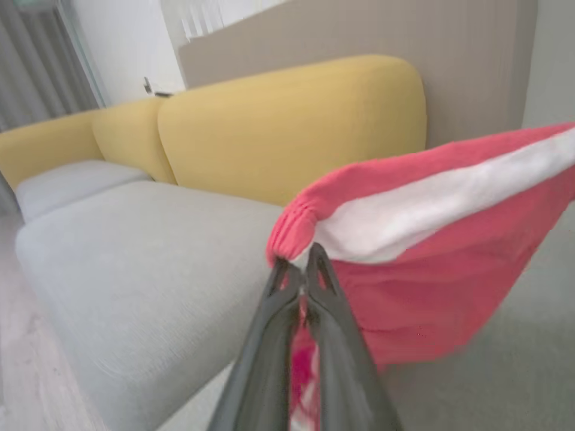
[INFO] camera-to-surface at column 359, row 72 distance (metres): 0.639
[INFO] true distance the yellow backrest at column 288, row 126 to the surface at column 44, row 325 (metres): 1.161
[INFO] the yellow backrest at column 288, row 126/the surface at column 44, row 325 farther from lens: surface at column 44, row 325
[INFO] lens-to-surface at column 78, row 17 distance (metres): 2.397
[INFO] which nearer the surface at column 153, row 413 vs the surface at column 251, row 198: surface at column 153, row 413
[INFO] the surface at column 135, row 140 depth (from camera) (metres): 1.616
